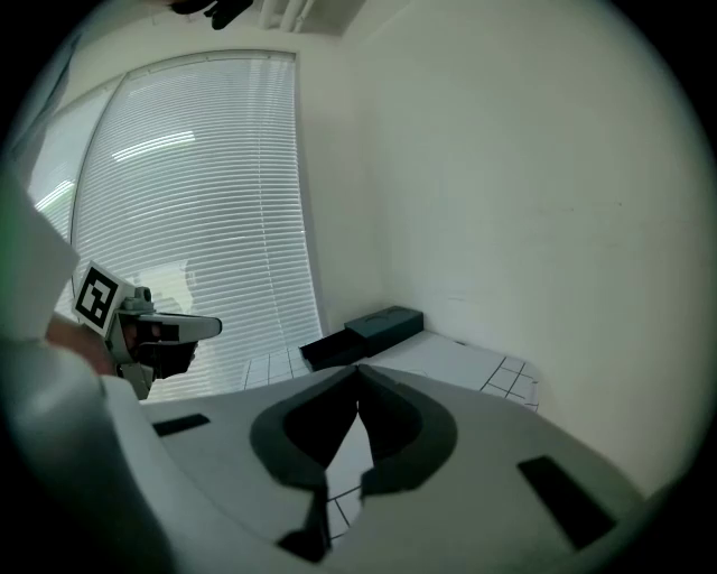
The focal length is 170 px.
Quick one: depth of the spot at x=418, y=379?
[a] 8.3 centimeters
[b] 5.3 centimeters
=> a
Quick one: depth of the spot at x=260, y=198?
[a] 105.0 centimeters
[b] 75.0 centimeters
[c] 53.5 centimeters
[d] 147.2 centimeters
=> c
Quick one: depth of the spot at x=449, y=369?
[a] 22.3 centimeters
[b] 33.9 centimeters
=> b
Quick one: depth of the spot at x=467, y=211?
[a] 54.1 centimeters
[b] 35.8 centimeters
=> b
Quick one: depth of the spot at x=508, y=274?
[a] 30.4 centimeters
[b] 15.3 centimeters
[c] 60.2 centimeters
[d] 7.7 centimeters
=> a
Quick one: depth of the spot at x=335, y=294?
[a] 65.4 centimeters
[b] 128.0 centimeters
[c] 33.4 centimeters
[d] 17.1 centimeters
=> a
